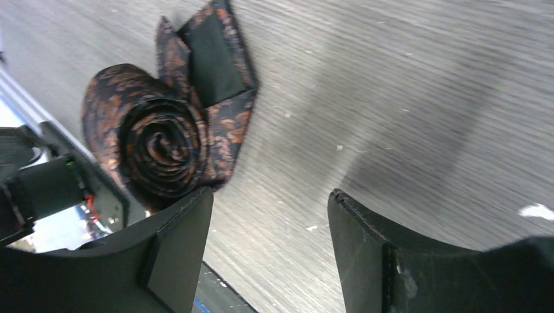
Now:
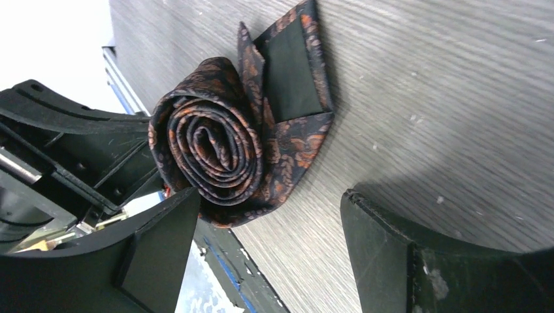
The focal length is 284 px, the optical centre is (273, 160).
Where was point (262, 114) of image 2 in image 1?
[190, 101]
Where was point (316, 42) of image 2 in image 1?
[233, 31]
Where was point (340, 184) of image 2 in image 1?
[264, 153]
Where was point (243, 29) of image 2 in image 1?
[165, 22]
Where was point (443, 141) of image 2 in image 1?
[335, 101]
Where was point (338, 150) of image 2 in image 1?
[258, 123]
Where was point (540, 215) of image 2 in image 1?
[399, 143]
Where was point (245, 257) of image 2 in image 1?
hidden
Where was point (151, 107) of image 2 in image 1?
[64, 115]
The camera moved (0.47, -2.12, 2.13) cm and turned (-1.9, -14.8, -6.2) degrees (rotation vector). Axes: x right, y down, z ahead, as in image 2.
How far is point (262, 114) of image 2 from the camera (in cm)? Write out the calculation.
Same point in image 1: (190, 101)
Lens distortion: small
With the camera's turn undone = (190, 101) rotated by (1.9, 14.8, 6.2) degrees = (272, 89)
Disparity in y = 89 - 114 = -25 px
Pixels from centre = 89 - 160 = -71 px
Depth = (focal length × move down - pixels from centre × move ahead) / disparity = (284 × (-2.12) - (-71) × 2.13) / (-25) = (-602.08 - (-151.23)) / (-25) = -450.85 / (-25) = 18.0 cm
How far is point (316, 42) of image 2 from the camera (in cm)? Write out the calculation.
Same point in image 1: (233, 31)
Lens distortion: small
With the camera's turn undone = (233, 31) rotated by (1.9, 14.8, 6.2) degrees = (322, 19)
Disparity in y = 19 - 42 = -23 px
Pixels from centre = 19 - 160 = -141 px
Depth = (focal length × move down - pixels from centre × move ahead) / disparity = (284 × (-2.12) - (-141) × 2.13) / (-23) = (-602.08 - (-300.33)) / (-23) = -301.75 / (-23) = 13.1 cm
